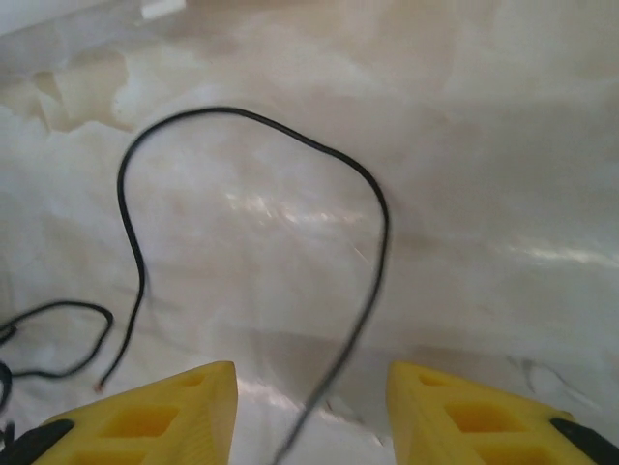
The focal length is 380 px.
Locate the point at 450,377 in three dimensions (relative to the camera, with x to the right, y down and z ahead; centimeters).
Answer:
(3.0, 3.0, 8.0)

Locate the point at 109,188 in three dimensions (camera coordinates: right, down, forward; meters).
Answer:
(-0.066, -0.016, 0.125)

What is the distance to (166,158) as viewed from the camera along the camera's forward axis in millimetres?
117

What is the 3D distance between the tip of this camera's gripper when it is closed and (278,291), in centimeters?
2.7

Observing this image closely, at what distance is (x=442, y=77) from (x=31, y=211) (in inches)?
5.61

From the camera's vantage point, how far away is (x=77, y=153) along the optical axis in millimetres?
128

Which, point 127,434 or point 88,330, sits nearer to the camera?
point 127,434

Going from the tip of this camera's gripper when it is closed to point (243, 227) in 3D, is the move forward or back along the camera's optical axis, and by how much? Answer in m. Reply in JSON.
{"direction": "forward", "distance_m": 0.018}

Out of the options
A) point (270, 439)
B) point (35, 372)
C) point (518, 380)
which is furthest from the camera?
point (35, 372)

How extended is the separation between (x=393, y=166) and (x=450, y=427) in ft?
0.201

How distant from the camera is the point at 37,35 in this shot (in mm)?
130

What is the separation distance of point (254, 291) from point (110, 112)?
7.5 centimetres

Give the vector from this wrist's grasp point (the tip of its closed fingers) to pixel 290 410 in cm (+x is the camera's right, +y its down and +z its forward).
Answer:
(-0.6, 1.5, 1.7)

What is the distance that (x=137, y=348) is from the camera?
12.5 cm

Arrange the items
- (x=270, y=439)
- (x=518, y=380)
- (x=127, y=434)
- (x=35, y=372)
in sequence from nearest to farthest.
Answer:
(x=127, y=434), (x=518, y=380), (x=270, y=439), (x=35, y=372)

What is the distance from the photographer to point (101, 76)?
12.3 centimetres

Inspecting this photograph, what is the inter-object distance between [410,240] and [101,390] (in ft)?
0.379

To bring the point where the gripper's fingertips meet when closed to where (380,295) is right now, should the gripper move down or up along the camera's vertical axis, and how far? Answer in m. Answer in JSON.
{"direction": "up", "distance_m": 0.020}

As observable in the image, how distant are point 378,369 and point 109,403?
6.4 cm

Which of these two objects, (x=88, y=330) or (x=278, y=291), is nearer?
(x=278, y=291)

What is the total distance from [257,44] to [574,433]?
4.45 inches

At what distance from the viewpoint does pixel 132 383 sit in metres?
0.126

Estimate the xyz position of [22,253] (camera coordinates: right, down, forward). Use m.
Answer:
(-0.105, 0.006, 0.138)

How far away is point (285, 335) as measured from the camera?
109 millimetres

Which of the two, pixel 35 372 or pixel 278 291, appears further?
pixel 35 372

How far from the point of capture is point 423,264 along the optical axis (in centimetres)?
9.7

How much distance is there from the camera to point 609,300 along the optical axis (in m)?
0.085
